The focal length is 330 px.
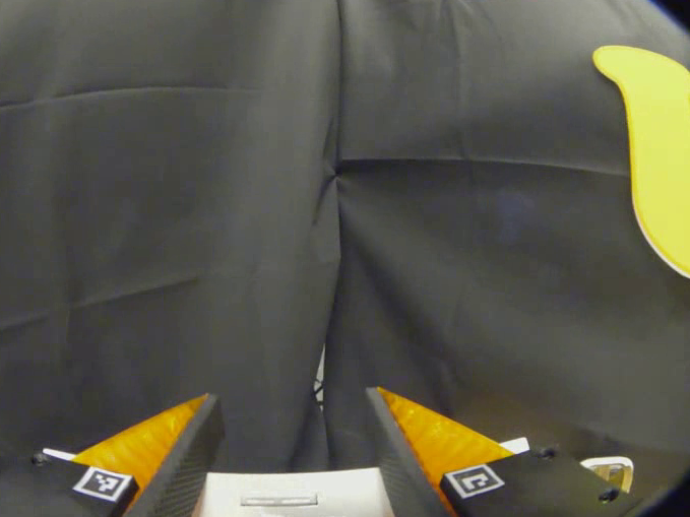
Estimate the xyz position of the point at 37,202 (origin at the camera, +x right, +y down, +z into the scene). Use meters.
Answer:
(-0.499, -0.111, 0.345)

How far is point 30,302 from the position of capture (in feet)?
1.184

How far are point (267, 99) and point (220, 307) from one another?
46.0 centimetres

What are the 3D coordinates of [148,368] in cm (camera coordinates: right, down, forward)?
(-37.2, 24.6, 51.1)

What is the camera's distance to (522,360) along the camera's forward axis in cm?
47.5

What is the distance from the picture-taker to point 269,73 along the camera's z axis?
52.0 centimetres

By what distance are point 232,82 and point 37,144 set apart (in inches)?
14.84

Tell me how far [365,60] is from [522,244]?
511 mm

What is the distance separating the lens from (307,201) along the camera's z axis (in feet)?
1.993

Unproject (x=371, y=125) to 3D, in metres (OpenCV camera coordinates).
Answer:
(0.062, -0.305, 0.609)

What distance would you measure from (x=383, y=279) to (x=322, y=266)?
128 mm

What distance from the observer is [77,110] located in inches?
13.74

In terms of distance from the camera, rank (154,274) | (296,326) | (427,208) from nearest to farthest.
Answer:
(154,274) < (427,208) < (296,326)

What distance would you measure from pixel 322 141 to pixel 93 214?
17.75 inches

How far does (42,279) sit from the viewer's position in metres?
0.372

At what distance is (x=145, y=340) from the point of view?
19.77 inches

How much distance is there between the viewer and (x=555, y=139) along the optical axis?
37.1 centimetres

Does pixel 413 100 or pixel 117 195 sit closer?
pixel 117 195

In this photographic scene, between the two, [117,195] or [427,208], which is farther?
[427,208]

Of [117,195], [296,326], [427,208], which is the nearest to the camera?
[117,195]

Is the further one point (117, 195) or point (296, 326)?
point (296, 326)

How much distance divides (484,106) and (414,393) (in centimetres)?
66.7

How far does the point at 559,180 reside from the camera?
1.264 feet
